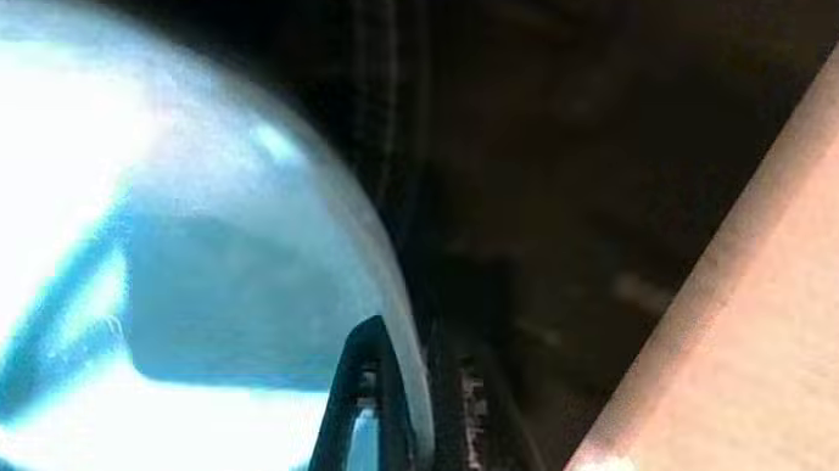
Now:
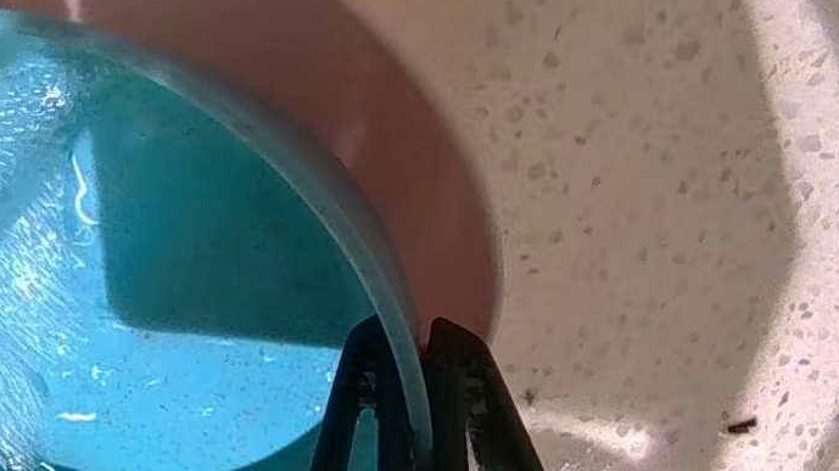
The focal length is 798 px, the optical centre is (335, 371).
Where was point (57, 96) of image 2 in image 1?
out of view
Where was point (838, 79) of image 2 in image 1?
out of view
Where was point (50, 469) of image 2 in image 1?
out of view
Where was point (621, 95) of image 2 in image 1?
out of view
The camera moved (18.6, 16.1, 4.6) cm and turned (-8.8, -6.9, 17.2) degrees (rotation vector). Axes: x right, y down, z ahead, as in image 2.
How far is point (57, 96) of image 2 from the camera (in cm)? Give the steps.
Match in image 1: out of view, so can't triangulate
Depth: about 15.3 cm
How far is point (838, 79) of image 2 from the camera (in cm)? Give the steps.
Match in image 1: out of view, so can't triangulate
Depth: about 17.8 cm
